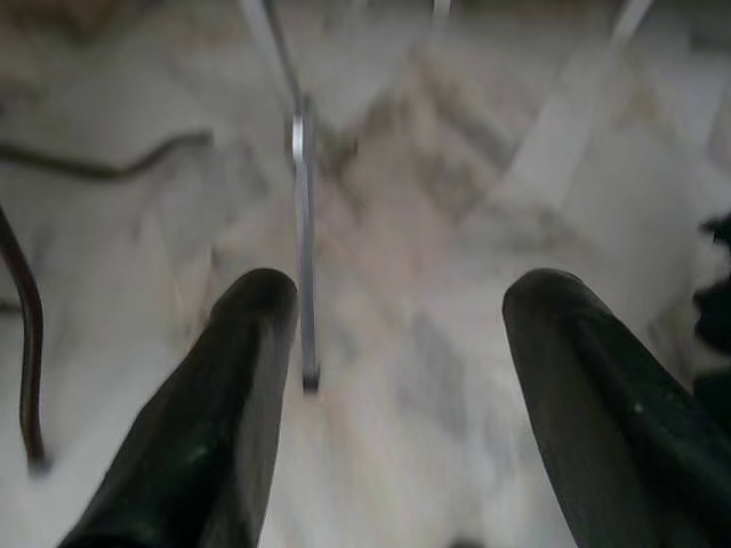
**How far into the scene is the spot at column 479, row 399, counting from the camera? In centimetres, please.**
69.6

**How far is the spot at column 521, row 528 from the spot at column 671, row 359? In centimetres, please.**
38.5

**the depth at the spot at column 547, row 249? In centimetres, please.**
81.3

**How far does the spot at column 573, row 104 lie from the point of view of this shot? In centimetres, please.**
92.6

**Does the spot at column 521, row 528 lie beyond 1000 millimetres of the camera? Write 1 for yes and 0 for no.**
0

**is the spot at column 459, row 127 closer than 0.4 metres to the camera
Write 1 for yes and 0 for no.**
0

